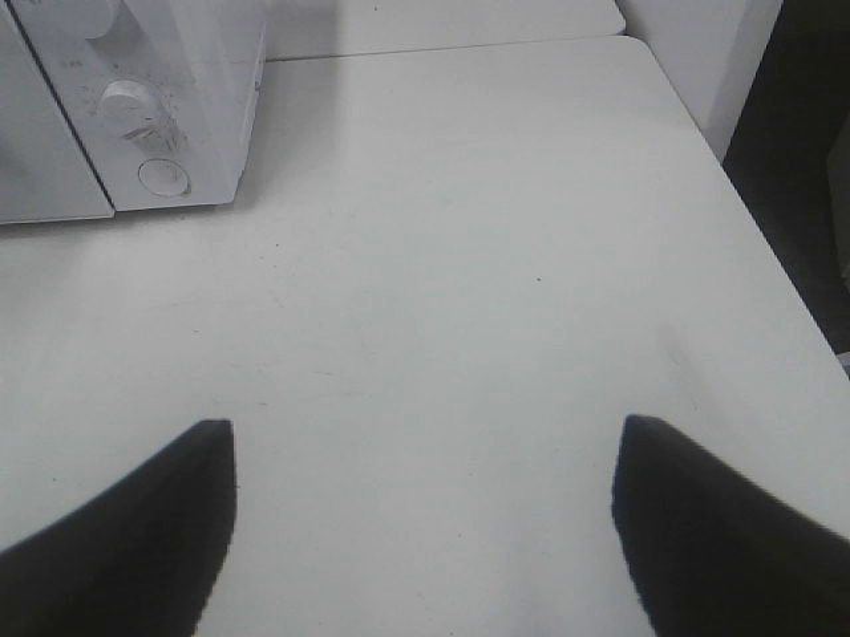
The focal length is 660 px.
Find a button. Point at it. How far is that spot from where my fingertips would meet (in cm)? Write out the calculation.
Where the fingertips would meet: at (425, 466), depth: about 12.0 cm
Button: at (164, 178), depth: about 50.2 cm
Ahead = object depth - fingertip depth = 50.2 - 12.0 = 38.2 cm
Right of the fingertips: about -19.6 cm
Down from the fingertips: about -11.8 cm
Straight-line distance = sqrt(ahead^2 + right^2 + down^2) = sqrt(38.2^2 + (-19.6)^2 + (-11.8)^2) = 44.5 cm
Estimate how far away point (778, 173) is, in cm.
158.8
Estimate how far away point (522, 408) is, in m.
0.412
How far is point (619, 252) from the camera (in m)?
0.499
